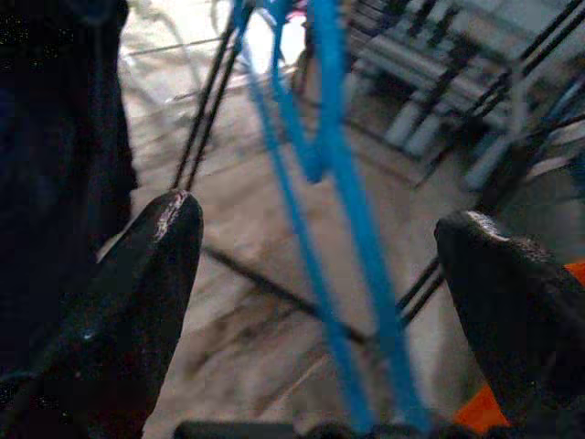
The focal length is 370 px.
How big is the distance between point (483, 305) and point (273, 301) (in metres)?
0.796

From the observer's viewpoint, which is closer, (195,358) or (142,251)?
(142,251)

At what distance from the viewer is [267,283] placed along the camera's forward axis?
0.866 metres

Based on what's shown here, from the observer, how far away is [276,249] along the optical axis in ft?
3.044

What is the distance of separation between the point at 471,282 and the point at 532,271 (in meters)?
0.017

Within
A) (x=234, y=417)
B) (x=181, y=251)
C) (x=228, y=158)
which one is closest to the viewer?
(x=181, y=251)

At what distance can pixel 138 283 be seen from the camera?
6.4 centimetres

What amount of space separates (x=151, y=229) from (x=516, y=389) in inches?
3.08

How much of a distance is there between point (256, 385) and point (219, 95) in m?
0.571

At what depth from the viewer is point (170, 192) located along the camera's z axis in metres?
0.092

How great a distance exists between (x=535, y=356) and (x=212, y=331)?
2.547 ft

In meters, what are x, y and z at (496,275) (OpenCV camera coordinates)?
(0.041, 0.012, 0.075)

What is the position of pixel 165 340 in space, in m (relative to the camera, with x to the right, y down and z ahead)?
(-0.025, 0.025, 0.073)

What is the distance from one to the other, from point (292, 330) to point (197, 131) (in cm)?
47.1

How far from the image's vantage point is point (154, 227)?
76 mm

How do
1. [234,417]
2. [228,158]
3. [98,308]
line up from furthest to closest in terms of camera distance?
[228,158]
[234,417]
[98,308]

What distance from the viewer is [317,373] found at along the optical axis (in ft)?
2.584

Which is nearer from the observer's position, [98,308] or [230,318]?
[98,308]

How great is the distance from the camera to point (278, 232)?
0.958m

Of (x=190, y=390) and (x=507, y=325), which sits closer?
(x=507, y=325)

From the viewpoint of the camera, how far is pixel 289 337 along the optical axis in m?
0.817

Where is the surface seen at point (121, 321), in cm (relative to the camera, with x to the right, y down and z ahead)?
(-2.7, 1.7, 5.9)

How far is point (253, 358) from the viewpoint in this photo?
770mm
